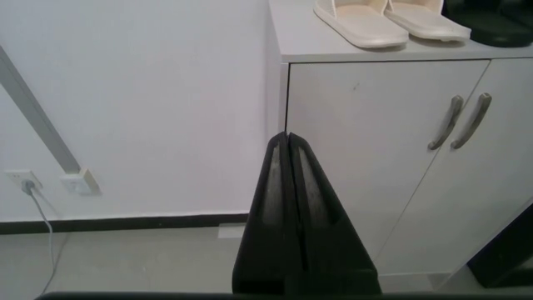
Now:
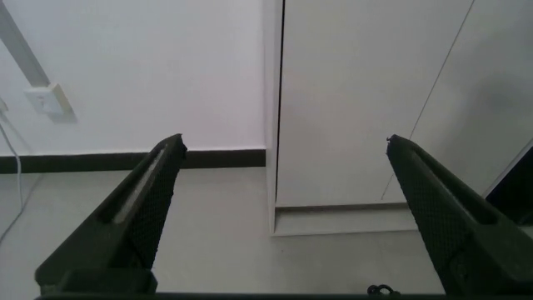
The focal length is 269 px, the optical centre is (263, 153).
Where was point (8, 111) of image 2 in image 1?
[43, 189]
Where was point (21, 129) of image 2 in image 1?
[52, 201]
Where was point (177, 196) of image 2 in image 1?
[190, 255]
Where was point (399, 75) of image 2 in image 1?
[373, 214]
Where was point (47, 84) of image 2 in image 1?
[79, 170]
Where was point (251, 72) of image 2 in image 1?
[254, 162]
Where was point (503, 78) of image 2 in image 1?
[453, 212]
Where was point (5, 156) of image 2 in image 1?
[36, 221]
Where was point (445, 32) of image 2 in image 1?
[407, 192]
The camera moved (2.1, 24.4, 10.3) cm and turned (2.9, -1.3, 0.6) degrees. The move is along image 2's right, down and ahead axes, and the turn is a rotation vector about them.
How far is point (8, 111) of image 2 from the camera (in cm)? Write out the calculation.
Match in image 1: (43, 189)
Lens distortion: small
Corrected for the turn = (43, 189) rotated by (-2.9, 1.3, -0.6) degrees = (52, 204)
Parallax in y = 204 - 111 = 93 px
Pixels from centre = 204 - 153 = 51 px
Depth = (focal length * move down - pixels from centre * move ahead) / parallax = (269 * 24.4 - 51 * 10.3) / 93 = (6563.6 - 525.3) / 93 = 6038.3 / 93 = 64.9 cm
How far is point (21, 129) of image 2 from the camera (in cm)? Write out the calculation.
Match in image 1: (52, 201)
Lens distortion: small
Corrected for the turn = (52, 201) rotated by (-2.9, 1.3, -0.6) degrees = (60, 216)
Parallax in y = 216 - 129 = 87 px
Pixels from centre = 216 - 153 = 63 px
Depth = (focal length * move down - pixels from centre * move ahead) / parallax = (269 * 24.4 - 63 * 10.3) / 87 = (6563.6 - 648.9) / 87 = 5914.7 / 87 = 68.0 cm
